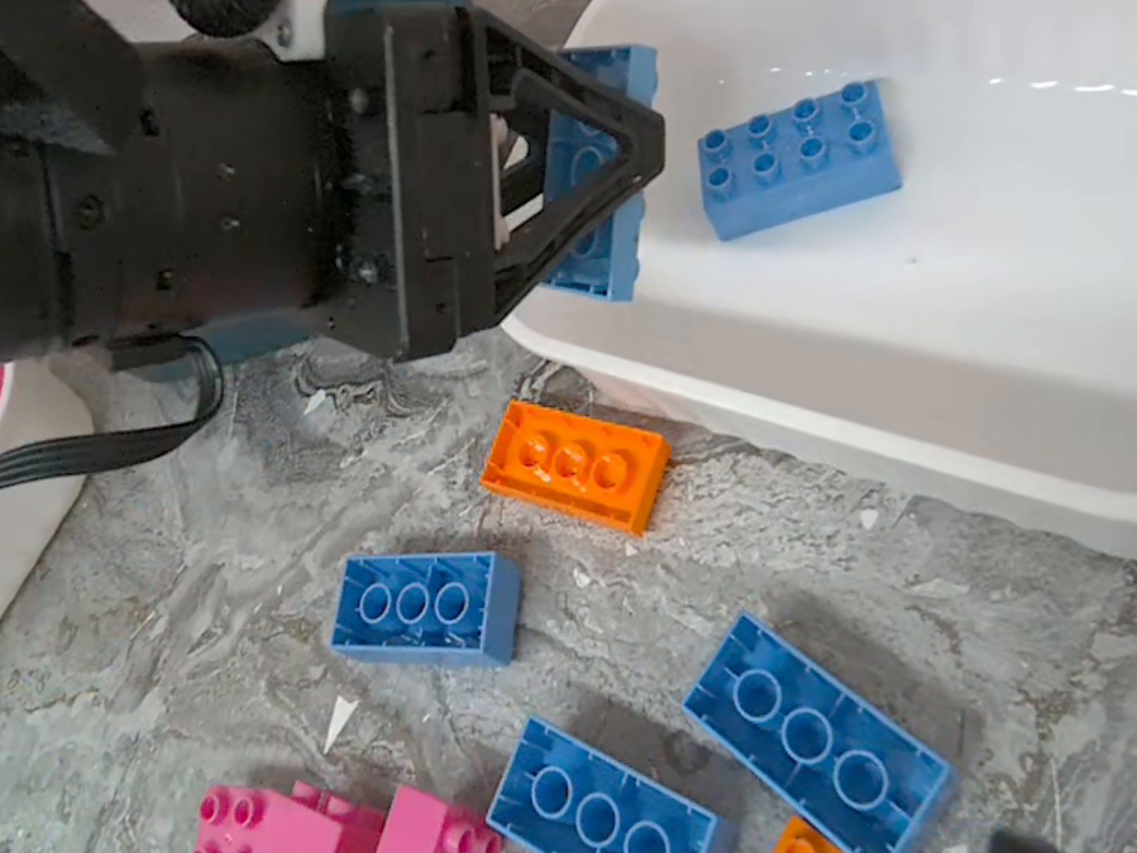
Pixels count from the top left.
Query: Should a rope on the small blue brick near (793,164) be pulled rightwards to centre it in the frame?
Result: no
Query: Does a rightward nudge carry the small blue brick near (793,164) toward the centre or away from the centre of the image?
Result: away from the centre
